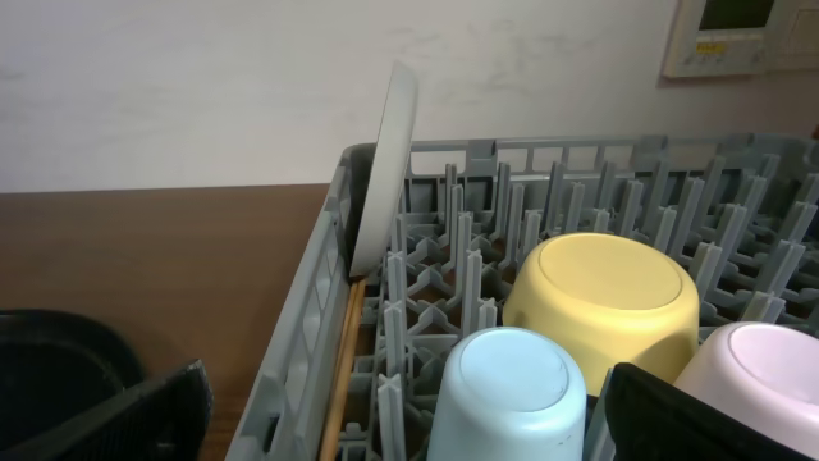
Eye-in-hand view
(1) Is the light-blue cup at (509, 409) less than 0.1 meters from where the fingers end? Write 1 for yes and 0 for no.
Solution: 1
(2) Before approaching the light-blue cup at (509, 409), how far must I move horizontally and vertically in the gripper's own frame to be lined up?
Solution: right by 0.038 meters; down by 0.053 meters
